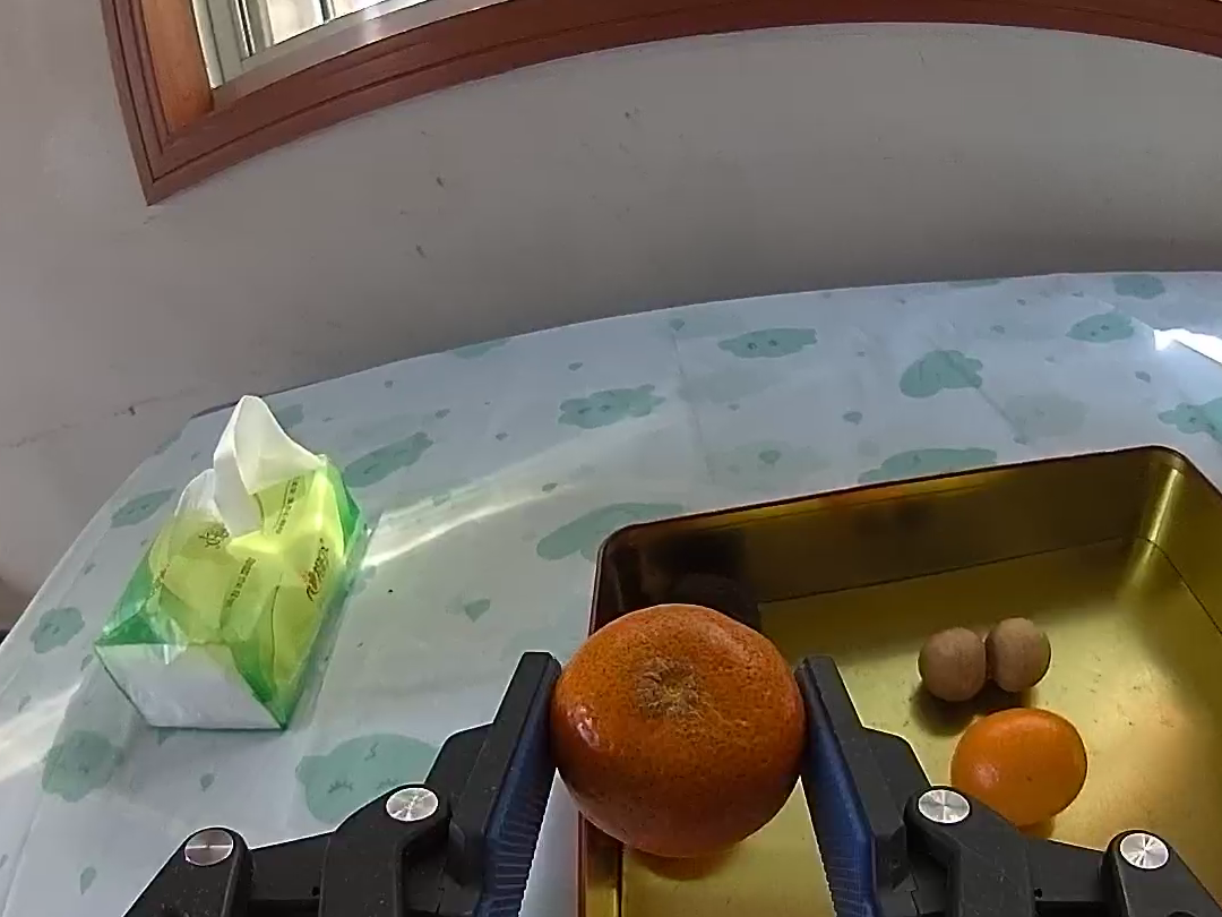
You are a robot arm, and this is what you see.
1. Which direction would be a mistaken instruction for sliding from the crinkly green tissue pack over to the large mandarin at pixel (678, 729) in this image, left or right?
Left
2. In a mirror-image copy of this picture, where would the large mandarin at pixel (678, 729) be relative to the crinkly green tissue pack: left or right?
Left
3. To get the crinkly green tissue pack sharp after focusing on the large mandarin at pixel (678, 729), would the focus have to move closer in?
No
4. After exchanging the positions of the crinkly green tissue pack and the large mandarin at pixel (678, 729), would the camera see the large mandarin at pixel (678, 729) as the nearer of the two?
No
